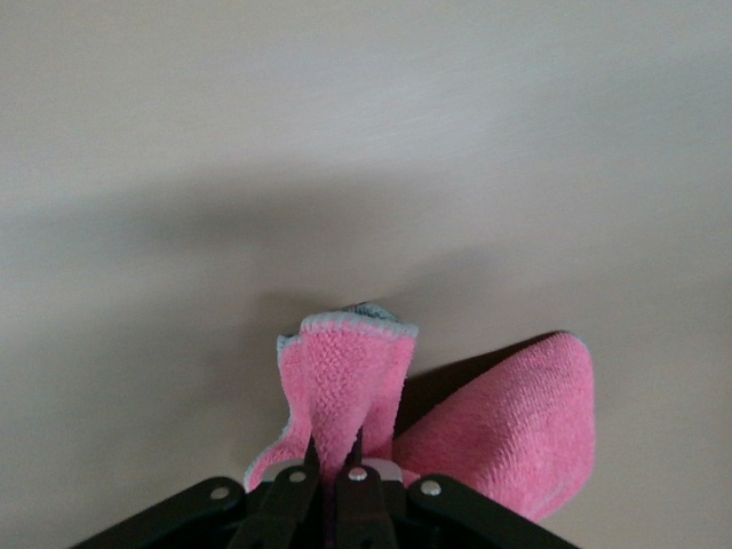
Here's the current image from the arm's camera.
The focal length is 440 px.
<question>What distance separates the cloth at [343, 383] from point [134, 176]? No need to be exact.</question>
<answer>13 cm</answer>
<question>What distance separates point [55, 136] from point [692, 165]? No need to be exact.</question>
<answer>28 cm</answer>
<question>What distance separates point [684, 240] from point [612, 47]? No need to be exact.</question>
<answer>10 cm</answer>
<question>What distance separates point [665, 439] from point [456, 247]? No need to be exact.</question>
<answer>16 cm</answer>
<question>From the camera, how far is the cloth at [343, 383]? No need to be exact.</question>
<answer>14 cm</answer>
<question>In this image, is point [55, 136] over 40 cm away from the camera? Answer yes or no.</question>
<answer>no</answer>
